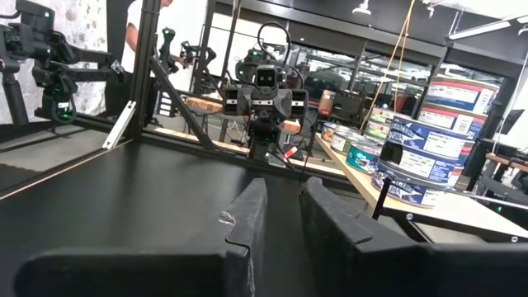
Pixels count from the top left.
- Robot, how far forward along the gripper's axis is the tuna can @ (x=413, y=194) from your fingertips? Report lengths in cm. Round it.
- 18 centimetres
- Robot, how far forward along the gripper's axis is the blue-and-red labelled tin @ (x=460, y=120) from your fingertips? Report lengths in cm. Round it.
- 27 centimetres
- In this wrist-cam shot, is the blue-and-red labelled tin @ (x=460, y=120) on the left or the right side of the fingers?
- right
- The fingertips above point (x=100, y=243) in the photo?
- yes
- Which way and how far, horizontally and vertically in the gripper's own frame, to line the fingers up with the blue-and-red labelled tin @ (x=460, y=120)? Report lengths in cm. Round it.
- 27 centimetres right and 4 centimetres down
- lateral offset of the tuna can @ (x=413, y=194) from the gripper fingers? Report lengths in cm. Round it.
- 17 centimetres right
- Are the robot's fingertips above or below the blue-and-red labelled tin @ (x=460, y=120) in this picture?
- below
